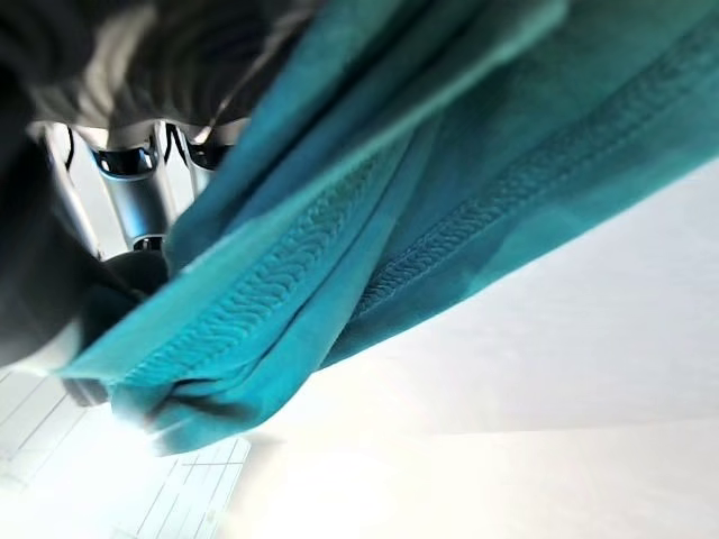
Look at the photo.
**Estimate how far from the lens point (585,215) is. [mm]**
66 mm

**I need to know which of point (460,295) and point (353,92) is farther from the camera.**
point (460,295)

**What distance separates point (78,106) from point (460,295)? [mm]**
72 mm

**is point (78,106) behind point (403,276) depth-wise**
no

**What's the 3D distance point (353,92) to point (403,276)? [mm]**
37 mm

**Report the depth value at point (125,313). [mm]**
62 mm

**What's the distance to point (470,292) from the camera position? [mm]**
77 mm

